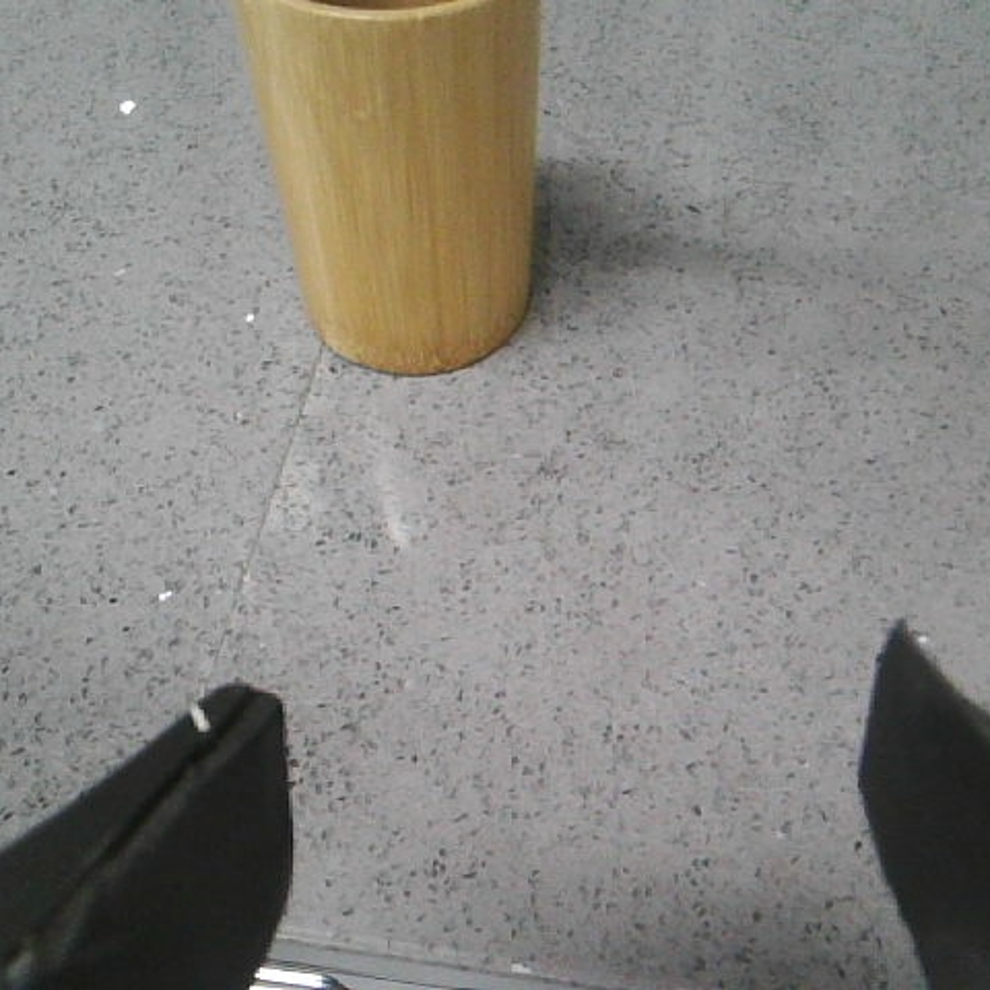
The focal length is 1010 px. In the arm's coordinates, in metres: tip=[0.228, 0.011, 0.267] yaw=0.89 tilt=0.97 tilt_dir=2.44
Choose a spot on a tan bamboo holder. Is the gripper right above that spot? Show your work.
Tan bamboo holder: pixel (399, 104)
Spot straight below the gripper: (568, 983)
Offset right in the image ~ -0.039 m
Offset up in the image ~ 0.183 m
Image right, in the arm's axes = (cos(yaw), sin(yaw)) = (cos(0.89), sin(0.89)) = (0.629, 0.777)
Image up, in the arm's axes = (-sin(yaw), cos(yaw)) = (-0.777, 0.629)
Move = offset right * image right + offset up * image up = -0.039 * (0.629, 0.777) + 0.183 * (-0.777, 0.629) = (-0.167, 0.085) m
New position = tip + move = (0.228, 0.011) + (-0.167, 0.085) = (0.061, 0.096) m
Length of the move = sqrt((-0.167)**2 + 0.085**2) = 0.187 m
Lined up (within 0.02 m)? 0.187 >= 0.02, so no
